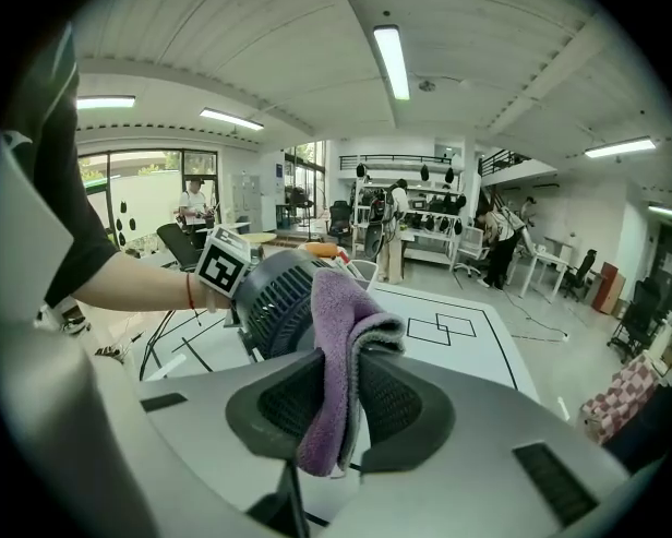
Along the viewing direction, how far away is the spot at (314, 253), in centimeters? 267.7cm
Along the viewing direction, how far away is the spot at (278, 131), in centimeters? 321.7cm
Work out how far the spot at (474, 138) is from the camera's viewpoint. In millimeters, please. 2004mm
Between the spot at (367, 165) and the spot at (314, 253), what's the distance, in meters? 2.016m
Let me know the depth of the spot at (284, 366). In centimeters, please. 7.7cm
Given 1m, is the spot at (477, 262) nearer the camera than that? No
